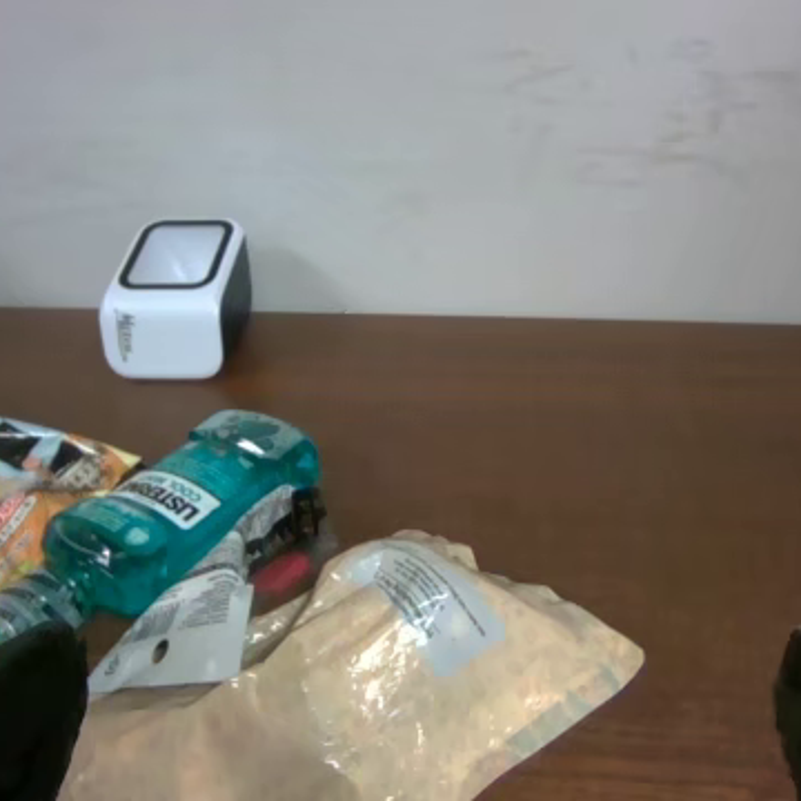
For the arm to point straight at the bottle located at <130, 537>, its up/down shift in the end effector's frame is 4.7 inches down.
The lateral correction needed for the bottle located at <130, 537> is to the left.
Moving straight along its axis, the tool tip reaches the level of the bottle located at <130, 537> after 7.7 inches.
